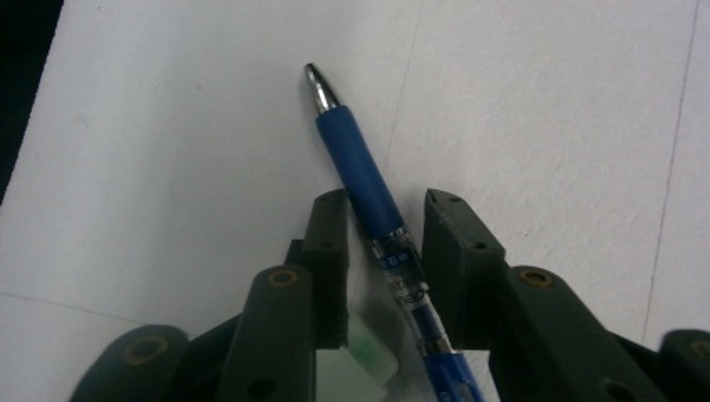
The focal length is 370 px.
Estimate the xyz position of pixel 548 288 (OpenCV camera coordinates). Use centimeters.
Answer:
(3.5, 1.6, 6.5)

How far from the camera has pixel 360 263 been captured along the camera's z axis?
110mm

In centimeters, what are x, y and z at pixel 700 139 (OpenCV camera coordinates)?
(11.3, -2.0, 11.8)

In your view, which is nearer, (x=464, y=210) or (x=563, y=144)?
(x=464, y=210)

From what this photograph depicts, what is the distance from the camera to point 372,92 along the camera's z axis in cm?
11.4

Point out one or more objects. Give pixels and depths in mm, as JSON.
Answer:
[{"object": "white worktop", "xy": [543, 101], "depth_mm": 116}]

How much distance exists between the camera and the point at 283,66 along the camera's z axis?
11.4cm

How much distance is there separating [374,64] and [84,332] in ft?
0.39

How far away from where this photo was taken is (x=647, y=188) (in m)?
0.12

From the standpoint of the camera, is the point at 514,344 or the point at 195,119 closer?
the point at 514,344

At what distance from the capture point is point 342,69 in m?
0.11

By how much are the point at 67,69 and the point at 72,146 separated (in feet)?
0.08

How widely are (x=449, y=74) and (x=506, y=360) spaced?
8.5cm

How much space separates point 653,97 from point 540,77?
0.04 meters

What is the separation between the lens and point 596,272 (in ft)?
0.37

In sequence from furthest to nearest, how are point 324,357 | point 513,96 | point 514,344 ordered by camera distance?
point 513,96
point 324,357
point 514,344

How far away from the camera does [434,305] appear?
0.275ft

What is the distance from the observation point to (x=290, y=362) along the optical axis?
49 mm
